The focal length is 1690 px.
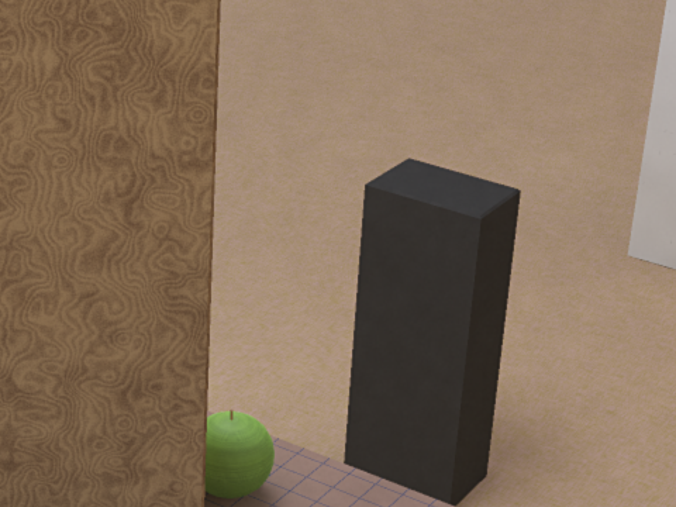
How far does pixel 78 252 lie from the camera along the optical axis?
121.3cm

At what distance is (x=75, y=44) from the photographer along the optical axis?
1145 millimetres

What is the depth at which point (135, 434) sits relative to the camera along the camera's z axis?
50.73 inches

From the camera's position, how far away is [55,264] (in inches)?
47.77

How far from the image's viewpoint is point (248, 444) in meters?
1.500

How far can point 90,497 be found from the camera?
130.6 cm

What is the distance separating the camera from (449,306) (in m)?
2.764
